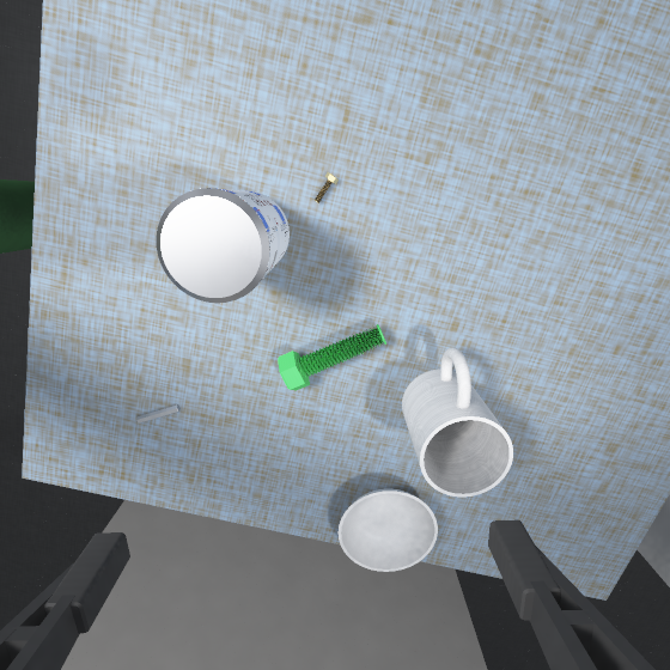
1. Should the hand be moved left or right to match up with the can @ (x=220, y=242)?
Left, I think.
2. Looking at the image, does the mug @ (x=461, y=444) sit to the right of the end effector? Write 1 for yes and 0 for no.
1
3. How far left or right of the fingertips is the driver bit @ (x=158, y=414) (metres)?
0.160m to the left, roughly.
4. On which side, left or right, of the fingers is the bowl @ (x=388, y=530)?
Pretty sure it's right.
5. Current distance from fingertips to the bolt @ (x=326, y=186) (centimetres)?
28.8cm, roughly.
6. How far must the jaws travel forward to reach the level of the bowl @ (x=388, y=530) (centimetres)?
About 27.3cm.
